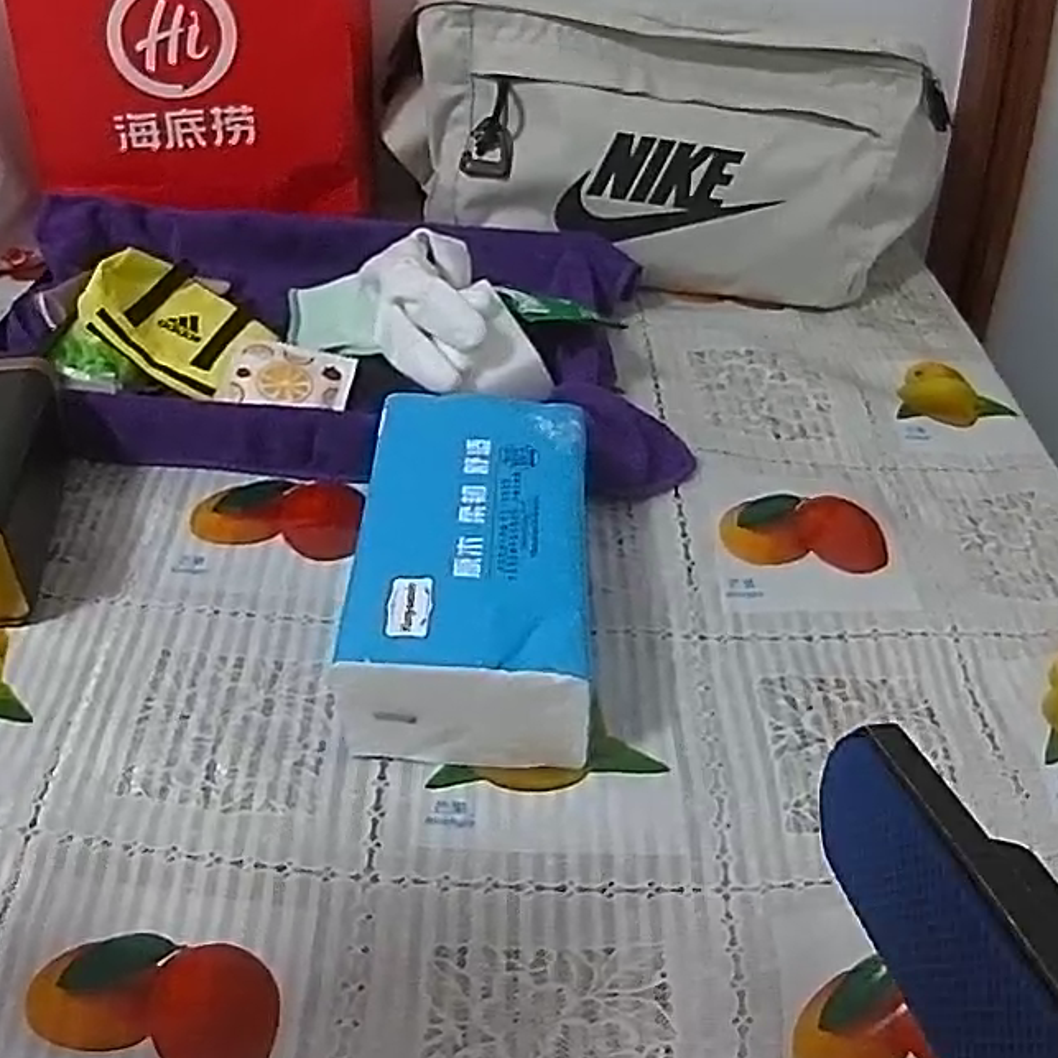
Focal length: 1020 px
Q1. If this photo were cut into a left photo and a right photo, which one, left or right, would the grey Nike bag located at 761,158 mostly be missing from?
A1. left

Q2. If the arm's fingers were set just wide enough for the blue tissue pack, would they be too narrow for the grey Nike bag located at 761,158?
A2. yes

